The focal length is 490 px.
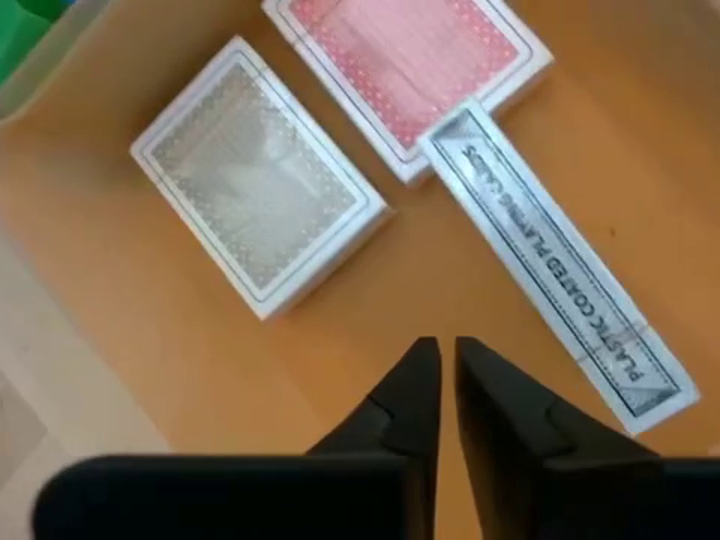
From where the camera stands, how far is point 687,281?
0.531 feet

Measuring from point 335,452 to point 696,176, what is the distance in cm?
17.0

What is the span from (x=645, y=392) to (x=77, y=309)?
0.240 m

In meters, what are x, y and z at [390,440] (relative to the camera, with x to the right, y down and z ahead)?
(0.004, 0.021, 0.061)

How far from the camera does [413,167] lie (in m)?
0.172

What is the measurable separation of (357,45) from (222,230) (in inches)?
3.40

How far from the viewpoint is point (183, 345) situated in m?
0.219

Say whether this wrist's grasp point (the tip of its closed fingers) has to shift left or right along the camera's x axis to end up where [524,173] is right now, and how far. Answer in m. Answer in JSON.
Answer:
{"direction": "right", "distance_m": 0.036}

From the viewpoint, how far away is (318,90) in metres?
0.193

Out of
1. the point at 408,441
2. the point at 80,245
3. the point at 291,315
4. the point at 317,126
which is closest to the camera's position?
the point at 408,441

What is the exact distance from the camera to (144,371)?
0.225 m

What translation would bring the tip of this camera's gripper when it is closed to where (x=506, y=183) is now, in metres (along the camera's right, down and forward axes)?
(0.030, -0.048, 0.053)

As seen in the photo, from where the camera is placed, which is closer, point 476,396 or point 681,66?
point 476,396

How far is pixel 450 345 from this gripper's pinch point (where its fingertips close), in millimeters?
79

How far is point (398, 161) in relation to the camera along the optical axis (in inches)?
6.82

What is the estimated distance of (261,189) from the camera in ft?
0.620

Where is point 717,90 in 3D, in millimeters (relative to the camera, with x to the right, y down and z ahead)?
(126, -63, 160)

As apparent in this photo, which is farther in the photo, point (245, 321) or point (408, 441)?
point (245, 321)

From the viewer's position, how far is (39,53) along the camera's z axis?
16.4 centimetres

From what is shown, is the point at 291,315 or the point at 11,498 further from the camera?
the point at 11,498

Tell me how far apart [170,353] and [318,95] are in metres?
0.129

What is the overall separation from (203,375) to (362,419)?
0.545 feet

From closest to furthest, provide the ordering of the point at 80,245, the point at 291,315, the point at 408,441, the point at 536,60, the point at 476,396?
the point at 408,441 → the point at 476,396 → the point at 536,60 → the point at 291,315 → the point at 80,245

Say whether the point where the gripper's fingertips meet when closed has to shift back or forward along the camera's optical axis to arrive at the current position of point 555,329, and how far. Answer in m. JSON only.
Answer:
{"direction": "forward", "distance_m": 0.048}

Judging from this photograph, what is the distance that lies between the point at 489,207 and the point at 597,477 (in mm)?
129

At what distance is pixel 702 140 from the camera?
161mm

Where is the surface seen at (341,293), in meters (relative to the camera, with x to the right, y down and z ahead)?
(-0.007, 0.009, 0.198)
